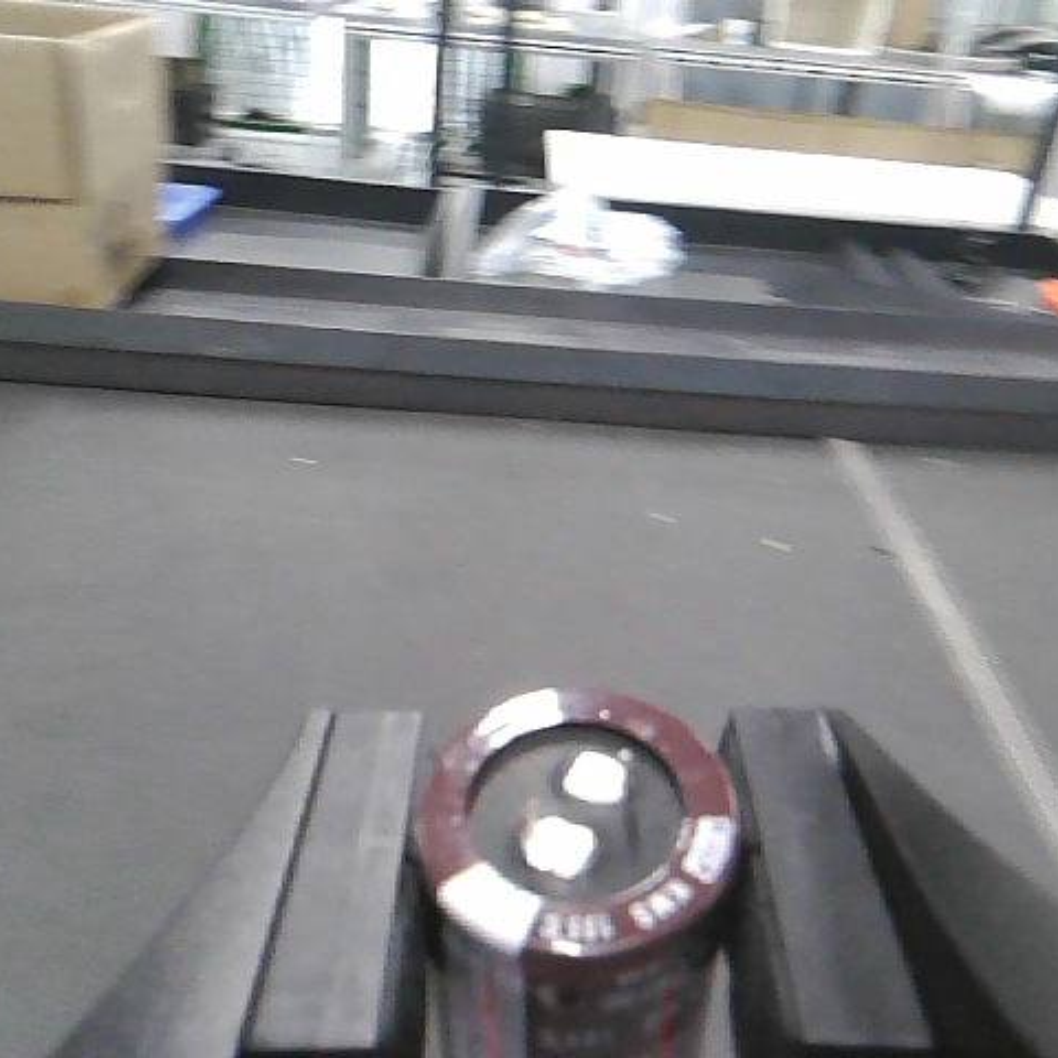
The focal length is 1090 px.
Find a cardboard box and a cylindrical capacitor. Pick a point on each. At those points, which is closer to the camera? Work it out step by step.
Cardboard box: at (14, 109), depth ≈ 88.5 cm
Cylindrical capacitor: at (578, 816), depth ≈ 9.9 cm
Depths: 9.9 < 88.5
Closer to the camera: cylindrical capacitor
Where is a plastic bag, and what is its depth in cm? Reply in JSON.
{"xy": [567, 232], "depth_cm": 166.3}
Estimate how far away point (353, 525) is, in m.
0.82
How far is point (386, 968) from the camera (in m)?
0.08
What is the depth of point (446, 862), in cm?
9.3
